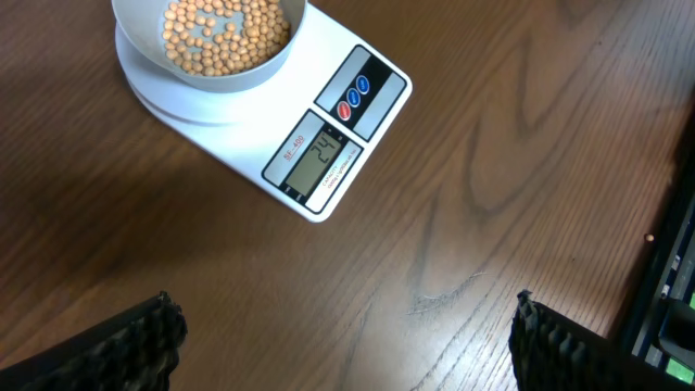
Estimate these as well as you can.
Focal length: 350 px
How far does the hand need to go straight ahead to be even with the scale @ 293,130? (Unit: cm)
roughly 20.1 cm

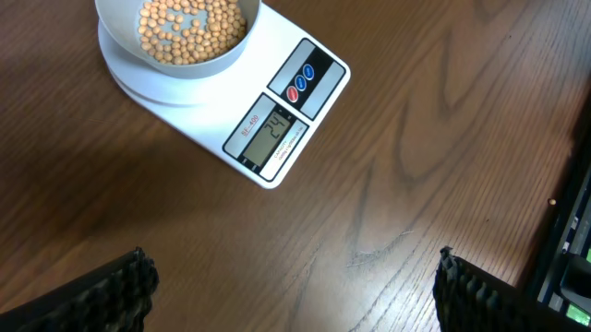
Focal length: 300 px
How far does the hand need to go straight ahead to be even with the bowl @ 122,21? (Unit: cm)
roughly 18.8 cm

